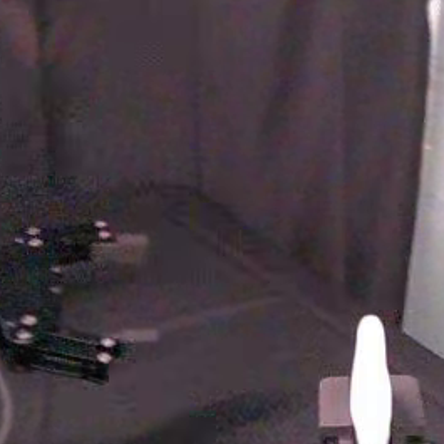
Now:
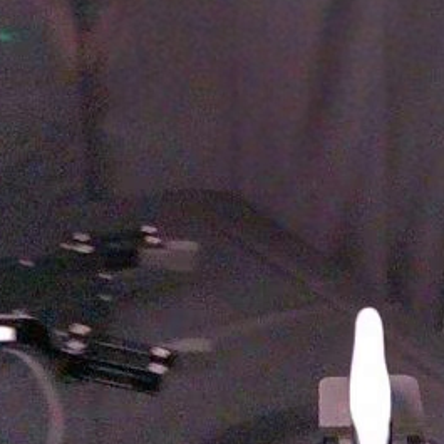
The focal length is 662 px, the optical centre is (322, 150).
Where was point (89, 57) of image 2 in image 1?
[49, 51]
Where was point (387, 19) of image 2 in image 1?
[347, 17]
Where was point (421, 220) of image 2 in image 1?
[378, 215]
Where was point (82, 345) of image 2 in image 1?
[31, 336]
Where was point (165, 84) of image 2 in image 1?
[125, 79]
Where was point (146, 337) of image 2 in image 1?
[96, 328]
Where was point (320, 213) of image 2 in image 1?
[280, 208]
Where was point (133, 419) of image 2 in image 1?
[84, 408]
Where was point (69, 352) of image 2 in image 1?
[18, 342]
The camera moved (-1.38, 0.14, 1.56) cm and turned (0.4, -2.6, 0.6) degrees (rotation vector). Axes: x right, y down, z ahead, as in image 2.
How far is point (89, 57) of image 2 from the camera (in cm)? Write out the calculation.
Same point in image 1: (49, 51)
Lens distortion: small
Without the rotation = (49, 51) rotated by (-0.4, 2.6, -0.6) degrees = (83, 60)
Parallax in x = 83 - 89 = -6 px, too small to triangulate
Depth by eye ~ 78.4 cm
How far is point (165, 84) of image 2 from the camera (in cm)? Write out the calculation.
Same point in image 1: (125, 79)
Lens distortion: small
Without the rotation = (125, 79) rotated by (-0.4, 2.6, -0.6) degrees = (157, 86)
Parallax in x = 157 - 165 = -8 px, too small to triangulate
Depth by eye ~ 83.4 cm
